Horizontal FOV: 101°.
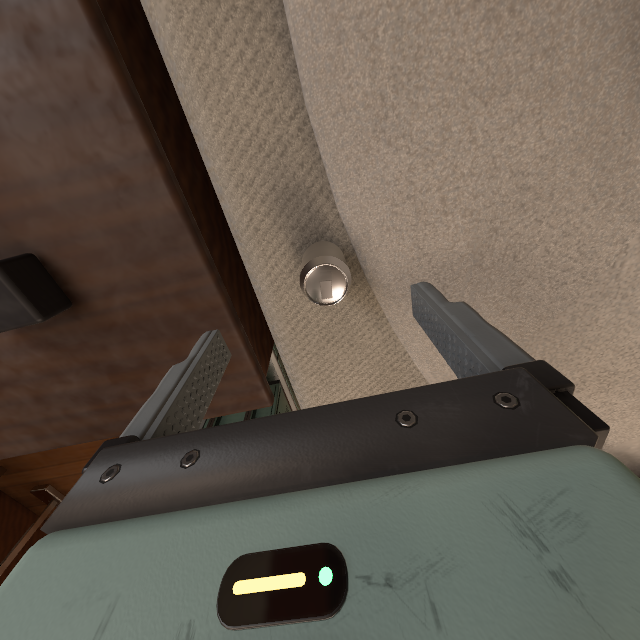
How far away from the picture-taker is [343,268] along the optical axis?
1.033ft

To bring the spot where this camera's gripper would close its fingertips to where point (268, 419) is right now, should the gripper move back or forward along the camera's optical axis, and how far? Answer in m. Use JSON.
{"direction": "back", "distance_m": 0.087}

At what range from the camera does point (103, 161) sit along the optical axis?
32.7 cm

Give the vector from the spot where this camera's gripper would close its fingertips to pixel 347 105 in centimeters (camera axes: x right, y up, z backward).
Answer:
(3.0, 21.3, -10.6)

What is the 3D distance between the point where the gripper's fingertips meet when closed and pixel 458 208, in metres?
0.244

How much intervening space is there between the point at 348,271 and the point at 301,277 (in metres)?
0.058

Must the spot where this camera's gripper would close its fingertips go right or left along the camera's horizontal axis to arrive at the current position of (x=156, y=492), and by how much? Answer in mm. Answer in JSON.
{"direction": "left", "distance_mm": 32}

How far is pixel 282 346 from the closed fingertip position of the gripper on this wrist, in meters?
0.357

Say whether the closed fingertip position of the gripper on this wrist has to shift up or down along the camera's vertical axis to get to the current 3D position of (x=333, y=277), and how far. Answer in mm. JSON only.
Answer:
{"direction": "up", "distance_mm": 52}

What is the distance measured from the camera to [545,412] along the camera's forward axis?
51 millimetres

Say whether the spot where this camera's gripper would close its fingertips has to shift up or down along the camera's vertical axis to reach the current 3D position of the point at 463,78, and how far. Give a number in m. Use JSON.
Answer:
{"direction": "up", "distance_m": 0.219}

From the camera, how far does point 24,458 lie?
1583mm

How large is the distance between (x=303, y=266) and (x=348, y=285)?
6.1cm

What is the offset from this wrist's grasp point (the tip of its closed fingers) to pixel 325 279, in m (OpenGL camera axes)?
(0.009, 0.050, -0.164)

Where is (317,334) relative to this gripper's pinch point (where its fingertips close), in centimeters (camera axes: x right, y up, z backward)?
(-0.2, -2.5, -32.7)

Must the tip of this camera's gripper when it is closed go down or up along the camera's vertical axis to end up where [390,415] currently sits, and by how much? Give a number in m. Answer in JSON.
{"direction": "down", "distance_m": 0.020}

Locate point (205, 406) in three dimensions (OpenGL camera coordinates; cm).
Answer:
(-5.4, -4.1, -12.3)

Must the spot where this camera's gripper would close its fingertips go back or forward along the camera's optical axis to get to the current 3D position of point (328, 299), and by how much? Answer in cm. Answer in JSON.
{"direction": "forward", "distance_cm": 17.7}

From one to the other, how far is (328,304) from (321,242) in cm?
10.4

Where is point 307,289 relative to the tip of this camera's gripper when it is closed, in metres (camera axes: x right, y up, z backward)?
(-0.013, 0.039, -0.170)
